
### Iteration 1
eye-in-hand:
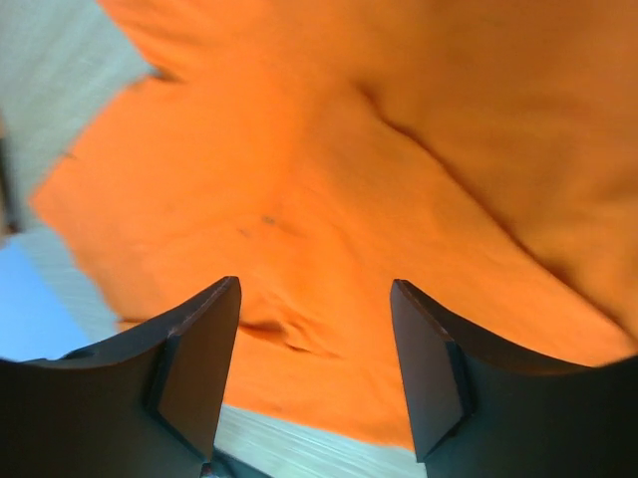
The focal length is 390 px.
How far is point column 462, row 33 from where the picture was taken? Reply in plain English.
Looks like 5.2 inches.
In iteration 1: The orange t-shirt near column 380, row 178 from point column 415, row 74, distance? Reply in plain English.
1.9 inches
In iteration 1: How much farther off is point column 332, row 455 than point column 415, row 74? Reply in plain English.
Point column 332, row 455 is 8.7 inches farther back.

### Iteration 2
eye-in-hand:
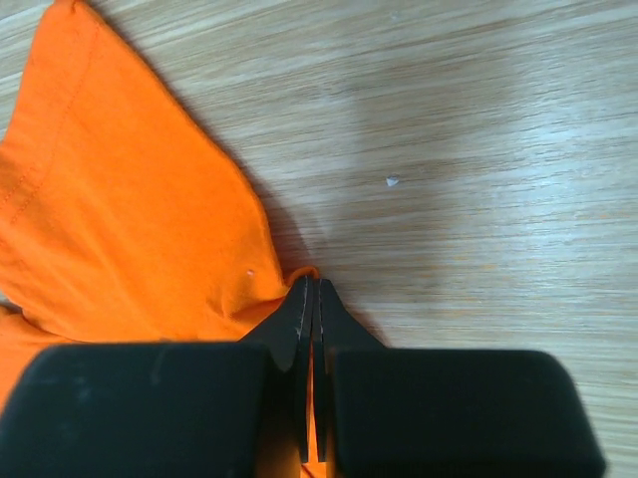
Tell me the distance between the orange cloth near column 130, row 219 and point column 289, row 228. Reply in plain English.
Around 2.7 inches.
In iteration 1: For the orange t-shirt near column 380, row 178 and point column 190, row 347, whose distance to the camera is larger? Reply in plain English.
The farther one is the orange t-shirt near column 380, row 178.
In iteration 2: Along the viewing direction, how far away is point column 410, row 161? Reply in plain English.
It's 4.7 inches away.

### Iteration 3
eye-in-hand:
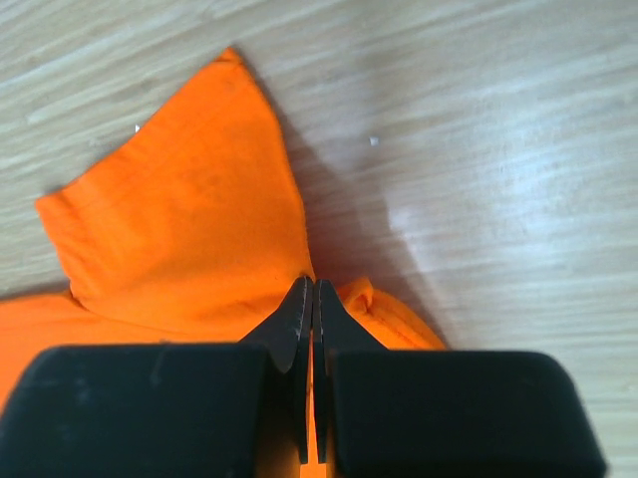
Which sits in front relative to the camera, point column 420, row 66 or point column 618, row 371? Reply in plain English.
Going with point column 420, row 66.

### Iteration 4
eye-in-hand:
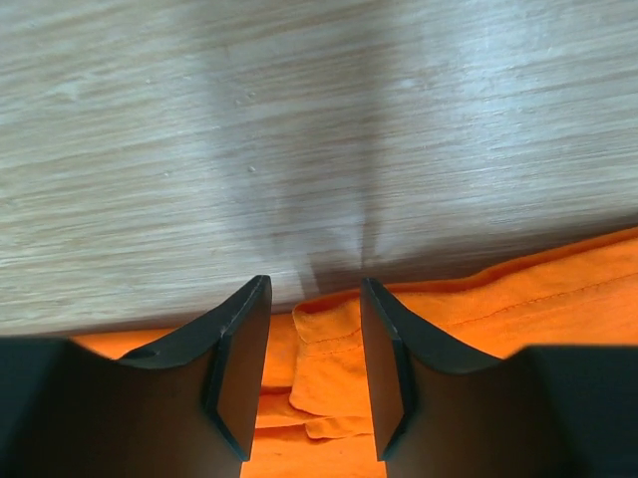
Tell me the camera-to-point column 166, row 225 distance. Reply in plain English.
The camera is 6.0 inches from point column 166, row 225.
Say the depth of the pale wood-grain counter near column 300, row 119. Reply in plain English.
Depth: 4.8 inches.
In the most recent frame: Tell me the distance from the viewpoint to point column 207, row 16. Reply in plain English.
Its depth is about 4.1 inches.
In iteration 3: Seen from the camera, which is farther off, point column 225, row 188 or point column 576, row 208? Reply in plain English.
It's point column 225, row 188.

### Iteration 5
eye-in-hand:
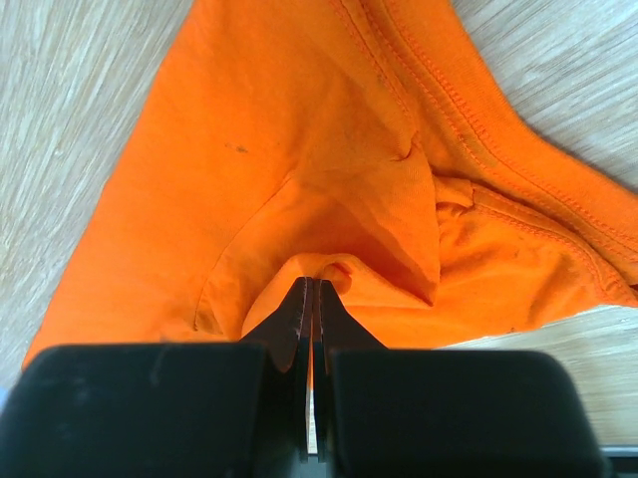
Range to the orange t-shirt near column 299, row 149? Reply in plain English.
6.5 inches.
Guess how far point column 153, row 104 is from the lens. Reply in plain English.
The depth is 6.8 inches.
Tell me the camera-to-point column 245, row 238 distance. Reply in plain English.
It's roughly 8.2 inches from the lens.
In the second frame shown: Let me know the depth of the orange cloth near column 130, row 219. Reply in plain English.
It's about 6.2 inches away.
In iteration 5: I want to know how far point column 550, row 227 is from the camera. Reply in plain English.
It's 6.0 inches away.

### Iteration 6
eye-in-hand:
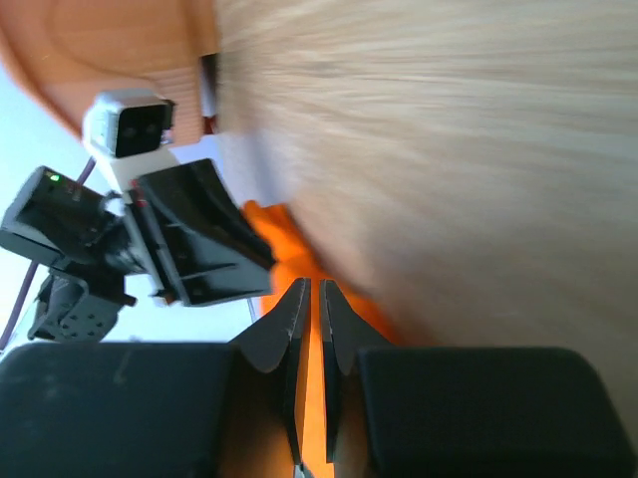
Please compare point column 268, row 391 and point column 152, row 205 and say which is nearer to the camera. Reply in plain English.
Point column 268, row 391 is nearer the lens.
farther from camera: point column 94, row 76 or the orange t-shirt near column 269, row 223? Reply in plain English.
Point column 94, row 76 sits farther back.
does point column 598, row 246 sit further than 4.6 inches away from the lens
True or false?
False.
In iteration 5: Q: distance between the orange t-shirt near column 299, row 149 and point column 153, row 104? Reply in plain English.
The distance is about 2.8 inches.
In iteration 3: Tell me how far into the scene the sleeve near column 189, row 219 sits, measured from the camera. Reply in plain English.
It's roughly 8.2 inches from the lens.
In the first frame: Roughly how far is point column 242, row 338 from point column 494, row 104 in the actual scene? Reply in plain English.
~10.6 inches
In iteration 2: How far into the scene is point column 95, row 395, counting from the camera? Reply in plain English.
Somewhere near 1.3 inches.
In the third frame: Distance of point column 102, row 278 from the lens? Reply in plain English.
Maybe 9.4 inches.
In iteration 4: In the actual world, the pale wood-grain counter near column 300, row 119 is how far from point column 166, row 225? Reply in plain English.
It comes to 2.8 inches.
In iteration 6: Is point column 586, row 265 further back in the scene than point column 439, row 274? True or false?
False.
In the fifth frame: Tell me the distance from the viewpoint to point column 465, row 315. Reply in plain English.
Roughly 7.8 inches from the viewpoint.
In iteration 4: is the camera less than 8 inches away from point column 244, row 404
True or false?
True.
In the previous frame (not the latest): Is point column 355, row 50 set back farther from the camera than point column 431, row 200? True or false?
False.
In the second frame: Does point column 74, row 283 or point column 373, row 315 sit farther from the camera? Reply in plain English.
I'd go with point column 74, row 283.
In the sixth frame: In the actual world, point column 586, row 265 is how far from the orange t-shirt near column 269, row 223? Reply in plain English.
My estimate is 8.3 inches.
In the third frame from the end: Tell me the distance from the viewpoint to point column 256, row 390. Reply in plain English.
Point column 256, row 390 sits about 4.5 inches away.
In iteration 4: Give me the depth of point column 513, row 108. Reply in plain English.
Maybe 4.5 inches.
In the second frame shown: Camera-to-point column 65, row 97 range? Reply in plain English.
The depth is 5.6 inches.
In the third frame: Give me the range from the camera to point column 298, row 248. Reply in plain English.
Its depth is about 7.7 inches.
